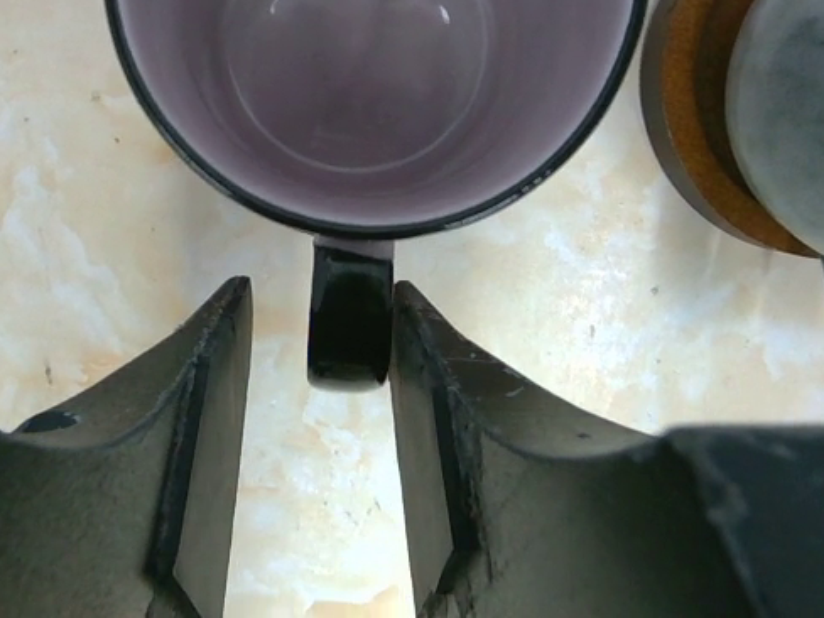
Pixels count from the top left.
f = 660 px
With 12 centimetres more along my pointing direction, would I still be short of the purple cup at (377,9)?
no

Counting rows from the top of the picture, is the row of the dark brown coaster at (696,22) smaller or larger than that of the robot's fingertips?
smaller

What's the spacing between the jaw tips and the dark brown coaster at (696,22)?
13.5 centimetres

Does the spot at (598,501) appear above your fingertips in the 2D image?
no

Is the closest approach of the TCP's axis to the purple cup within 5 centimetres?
yes

